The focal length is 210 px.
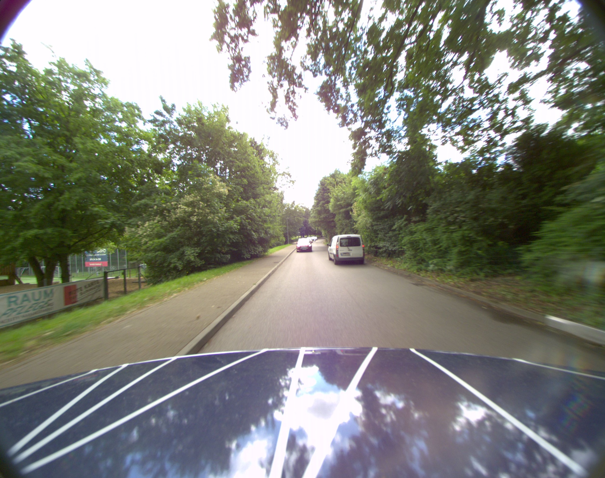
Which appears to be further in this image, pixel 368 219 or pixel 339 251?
pixel 368 219

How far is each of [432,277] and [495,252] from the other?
6.61 ft

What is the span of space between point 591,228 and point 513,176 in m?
4.88

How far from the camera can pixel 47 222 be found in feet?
34.2

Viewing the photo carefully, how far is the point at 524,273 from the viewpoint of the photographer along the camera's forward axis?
17.5 ft

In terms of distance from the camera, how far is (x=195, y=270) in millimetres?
11116

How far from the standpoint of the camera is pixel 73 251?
1139 centimetres

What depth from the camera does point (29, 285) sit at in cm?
1701

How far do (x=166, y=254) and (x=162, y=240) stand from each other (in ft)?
2.39

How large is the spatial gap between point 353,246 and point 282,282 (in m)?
5.82

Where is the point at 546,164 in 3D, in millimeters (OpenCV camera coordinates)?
(7093, -2246, 6192)

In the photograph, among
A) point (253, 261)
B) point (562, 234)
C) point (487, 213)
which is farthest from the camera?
point (253, 261)

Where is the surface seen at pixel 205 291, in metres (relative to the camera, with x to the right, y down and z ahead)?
(-3.10, 1.58, 6.70)

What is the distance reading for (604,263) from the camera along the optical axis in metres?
3.07

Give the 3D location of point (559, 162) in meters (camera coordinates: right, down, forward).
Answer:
(7.26, -2.25, 6.03)

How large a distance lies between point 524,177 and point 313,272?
838 cm

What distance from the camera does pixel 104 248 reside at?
2095 centimetres

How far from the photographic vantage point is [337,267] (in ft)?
38.3

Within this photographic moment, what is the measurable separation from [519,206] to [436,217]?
2.31 metres

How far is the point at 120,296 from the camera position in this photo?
15.2 m

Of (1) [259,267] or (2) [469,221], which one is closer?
(2) [469,221]

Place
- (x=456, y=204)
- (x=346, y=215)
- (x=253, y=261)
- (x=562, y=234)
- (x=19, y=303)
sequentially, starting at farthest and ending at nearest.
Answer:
(x=346, y=215), (x=253, y=261), (x=19, y=303), (x=456, y=204), (x=562, y=234)
